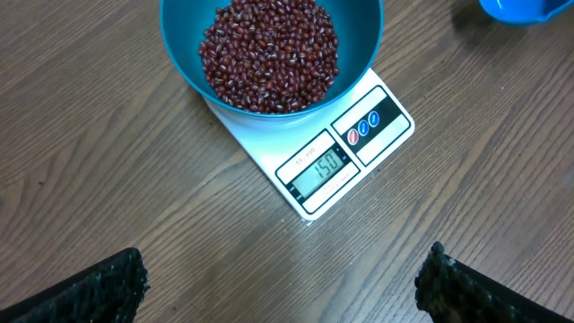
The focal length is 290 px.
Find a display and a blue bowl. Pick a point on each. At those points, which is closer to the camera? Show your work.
Display: at (324, 169), depth: about 28.5 cm
Blue bowl: at (186, 14), depth: about 24.1 cm
Depths: 24.1 < 28.5
Closer: blue bowl
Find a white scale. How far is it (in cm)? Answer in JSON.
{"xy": [316, 152], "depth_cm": 28.5}
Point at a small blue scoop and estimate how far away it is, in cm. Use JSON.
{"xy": [533, 13], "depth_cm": 29.2}
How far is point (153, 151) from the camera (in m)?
0.30
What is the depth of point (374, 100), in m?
0.30
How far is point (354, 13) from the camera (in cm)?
25.3
